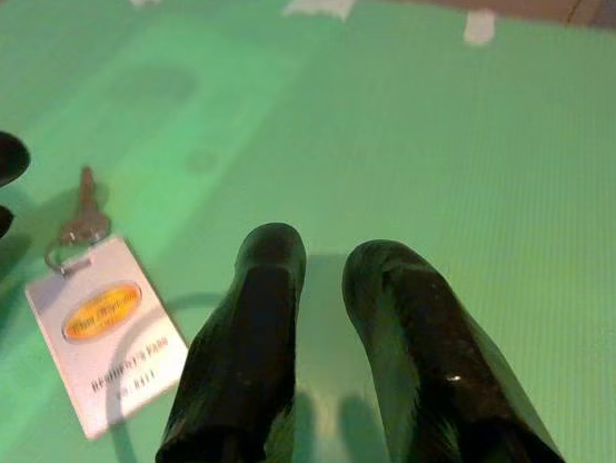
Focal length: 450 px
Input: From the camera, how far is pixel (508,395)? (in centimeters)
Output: 6.3 cm
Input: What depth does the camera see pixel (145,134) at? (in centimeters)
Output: 25.3 cm
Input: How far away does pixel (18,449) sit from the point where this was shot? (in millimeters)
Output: 160 mm
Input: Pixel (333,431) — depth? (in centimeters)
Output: 15.7 cm
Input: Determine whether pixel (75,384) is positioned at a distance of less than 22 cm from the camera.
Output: yes
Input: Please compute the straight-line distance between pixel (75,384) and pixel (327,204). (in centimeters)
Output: 13.1 cm
